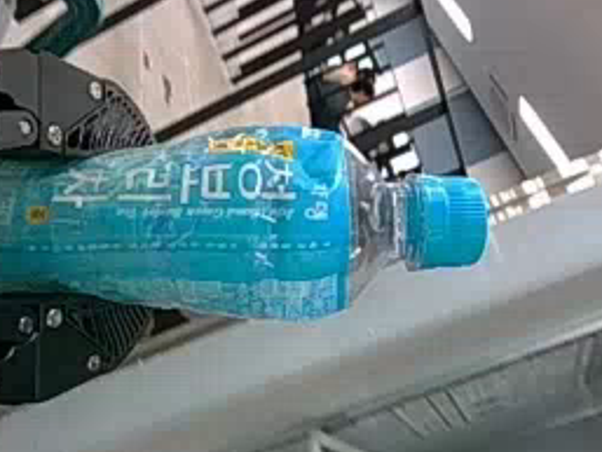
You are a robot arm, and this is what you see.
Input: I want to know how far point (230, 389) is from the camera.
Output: Roughly 27.4 cm.
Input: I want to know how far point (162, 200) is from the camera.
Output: Roughly 12.3 cm.
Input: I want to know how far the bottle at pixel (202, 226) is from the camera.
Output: Roughly 11.9 cm.
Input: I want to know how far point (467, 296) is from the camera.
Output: Roughly 24.8 cm.
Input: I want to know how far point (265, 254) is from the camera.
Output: Roughly 11.5 cm.
